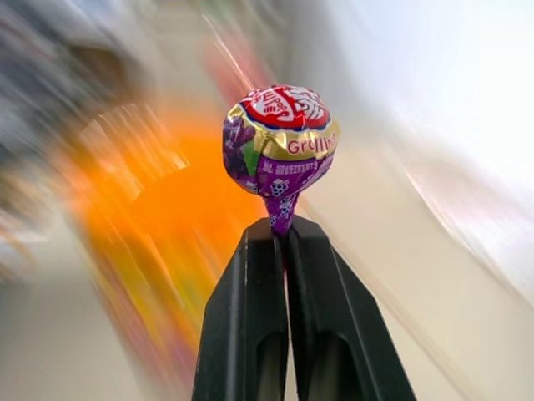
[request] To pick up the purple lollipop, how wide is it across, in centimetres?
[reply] ~2.8 centimeters
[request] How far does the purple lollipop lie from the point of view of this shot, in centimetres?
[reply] ~7.1 centimeters
